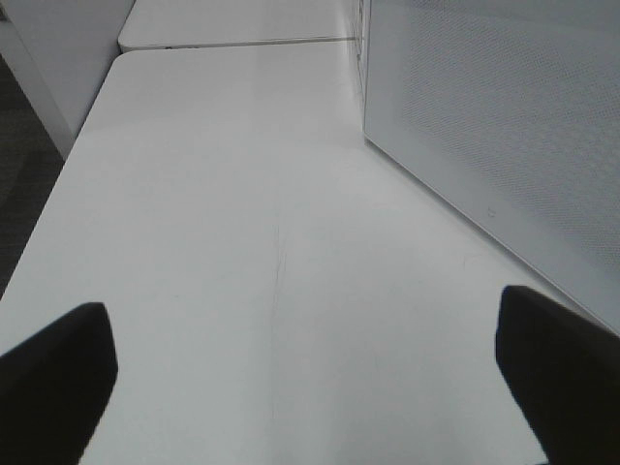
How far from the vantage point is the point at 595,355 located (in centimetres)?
8.6

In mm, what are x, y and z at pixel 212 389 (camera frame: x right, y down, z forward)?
(-75, 140, 377)

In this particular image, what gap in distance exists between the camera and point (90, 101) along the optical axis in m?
0.65

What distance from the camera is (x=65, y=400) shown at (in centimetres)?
9.9

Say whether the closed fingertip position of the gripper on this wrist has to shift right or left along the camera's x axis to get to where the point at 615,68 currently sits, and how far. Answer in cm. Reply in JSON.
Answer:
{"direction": "right", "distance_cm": 18.2}

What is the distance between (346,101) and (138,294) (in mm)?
350

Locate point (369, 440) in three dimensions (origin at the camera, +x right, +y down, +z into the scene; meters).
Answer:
(0.044, 0.165, 0.346)

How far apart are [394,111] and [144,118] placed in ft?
1.07

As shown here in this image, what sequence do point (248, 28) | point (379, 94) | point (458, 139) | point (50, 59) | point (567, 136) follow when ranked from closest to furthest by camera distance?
point (567, 136), point (458, 139), point (379, 94), point (50, 59), point (248, 28)

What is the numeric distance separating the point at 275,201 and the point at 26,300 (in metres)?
0.25

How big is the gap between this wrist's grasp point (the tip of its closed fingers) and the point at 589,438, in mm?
62

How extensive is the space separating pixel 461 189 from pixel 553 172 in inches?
4.16

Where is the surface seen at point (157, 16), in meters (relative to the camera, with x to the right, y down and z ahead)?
(-0.251, -0.323, 0.802)

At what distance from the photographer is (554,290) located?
1.381 feet

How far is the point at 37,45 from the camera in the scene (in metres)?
0.53

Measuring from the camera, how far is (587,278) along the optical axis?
0.38 metres

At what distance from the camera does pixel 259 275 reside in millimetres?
447

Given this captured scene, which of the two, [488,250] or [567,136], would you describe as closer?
[567,136]

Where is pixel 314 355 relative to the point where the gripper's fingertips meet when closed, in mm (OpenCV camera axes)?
(5, 86, 271)

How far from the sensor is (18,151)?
1.66 m

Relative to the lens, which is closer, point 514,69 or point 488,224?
point 514,69

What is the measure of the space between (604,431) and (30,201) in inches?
66.13

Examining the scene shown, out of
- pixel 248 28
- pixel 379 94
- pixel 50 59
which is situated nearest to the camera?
pixel 379 94

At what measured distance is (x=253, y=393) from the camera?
14.71 inches

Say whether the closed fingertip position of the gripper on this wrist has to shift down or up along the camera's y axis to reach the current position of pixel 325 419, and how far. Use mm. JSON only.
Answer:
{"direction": "down", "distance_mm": 123}

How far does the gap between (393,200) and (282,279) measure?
0.486 ft

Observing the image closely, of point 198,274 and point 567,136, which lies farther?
point 198,274
